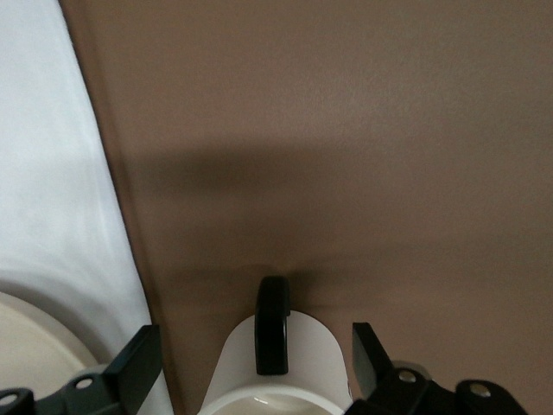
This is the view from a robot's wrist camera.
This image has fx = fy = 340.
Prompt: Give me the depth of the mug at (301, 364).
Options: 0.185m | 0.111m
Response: 0.185m

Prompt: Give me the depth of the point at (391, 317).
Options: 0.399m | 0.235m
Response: 0.235m

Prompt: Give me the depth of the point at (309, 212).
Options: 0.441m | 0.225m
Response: 0.225m

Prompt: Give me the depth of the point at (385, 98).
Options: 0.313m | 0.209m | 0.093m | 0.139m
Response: 0.209m

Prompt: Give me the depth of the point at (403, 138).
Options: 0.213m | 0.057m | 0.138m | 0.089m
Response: 0.213m

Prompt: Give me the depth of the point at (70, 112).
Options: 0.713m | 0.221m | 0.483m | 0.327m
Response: 0.221m

